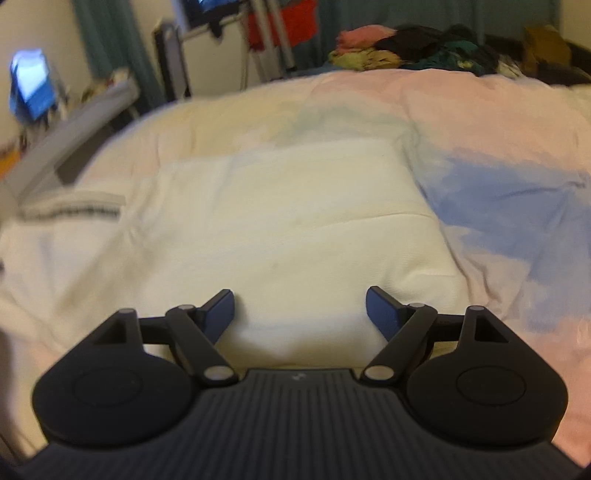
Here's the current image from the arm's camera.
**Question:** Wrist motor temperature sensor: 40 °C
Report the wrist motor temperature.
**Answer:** The wrist motor temperature is 40 °C.

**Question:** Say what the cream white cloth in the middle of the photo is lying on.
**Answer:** a bed with a pastel multicoloured cover

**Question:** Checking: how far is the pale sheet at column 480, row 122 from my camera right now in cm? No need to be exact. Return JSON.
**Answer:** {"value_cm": 28}

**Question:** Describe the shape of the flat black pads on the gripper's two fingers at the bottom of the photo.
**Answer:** round, like discs

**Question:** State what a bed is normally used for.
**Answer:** A bed is normally used for sleeping or resting.

